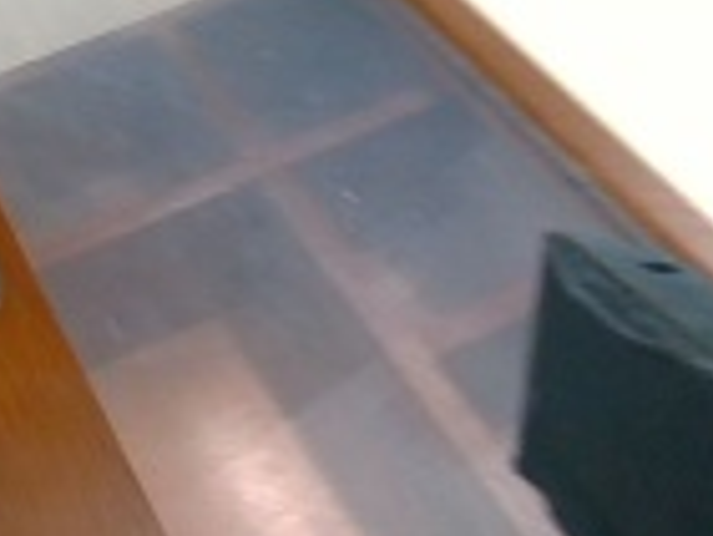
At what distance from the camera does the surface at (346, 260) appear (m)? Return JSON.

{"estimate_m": 0.229}

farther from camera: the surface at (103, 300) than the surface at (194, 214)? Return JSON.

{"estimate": false}

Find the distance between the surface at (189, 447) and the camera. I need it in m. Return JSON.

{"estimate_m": 0.170}

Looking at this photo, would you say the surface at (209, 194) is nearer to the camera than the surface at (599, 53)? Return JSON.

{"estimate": true}

